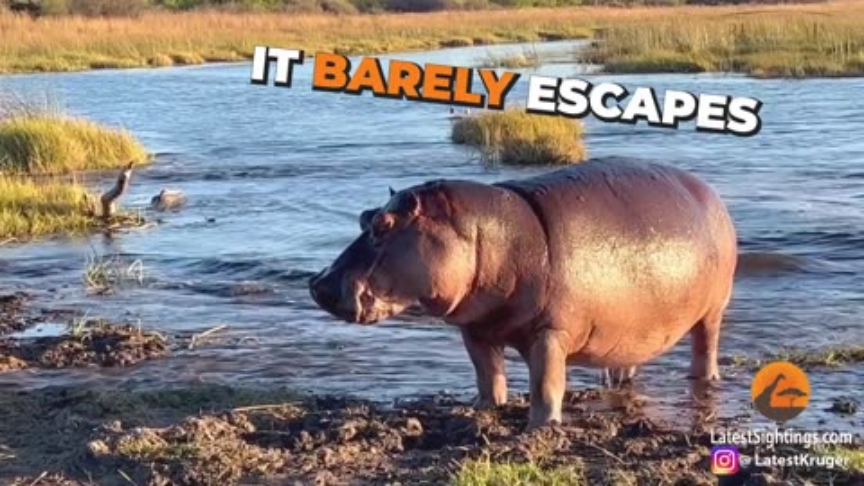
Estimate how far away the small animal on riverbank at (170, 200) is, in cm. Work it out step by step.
Opposite edges: (150, 200), (185, 200)
Actual size ≈ 35.7 cm
Apparent size = 185 - 150 = 35 px
Focal length ≈ 1360 px
Depth = focal length * actual size / apparent size = 1360 * 35.7 / 35 = 1387.2 cm
